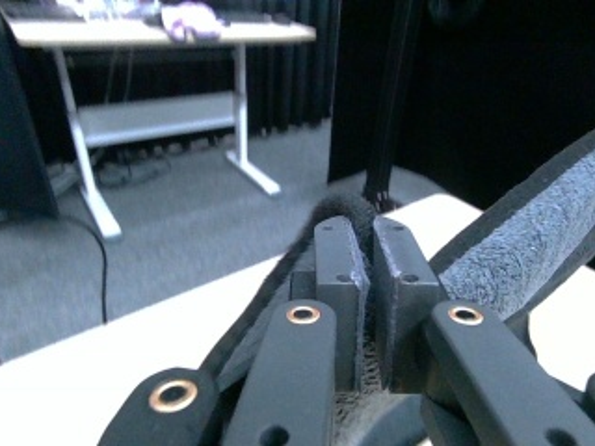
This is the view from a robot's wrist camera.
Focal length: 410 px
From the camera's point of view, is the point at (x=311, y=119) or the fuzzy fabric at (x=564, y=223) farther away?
the point at (x=311, y=119)
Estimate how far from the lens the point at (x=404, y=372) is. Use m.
approx. 0.078 metres
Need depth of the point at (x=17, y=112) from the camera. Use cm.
approx. 132.2 centimetres
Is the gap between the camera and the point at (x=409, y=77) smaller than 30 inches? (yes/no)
no
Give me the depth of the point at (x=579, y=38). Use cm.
approx. 99.6 centimetres
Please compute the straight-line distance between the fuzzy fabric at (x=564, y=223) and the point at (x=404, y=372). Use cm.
approx. 14.0 centimetres
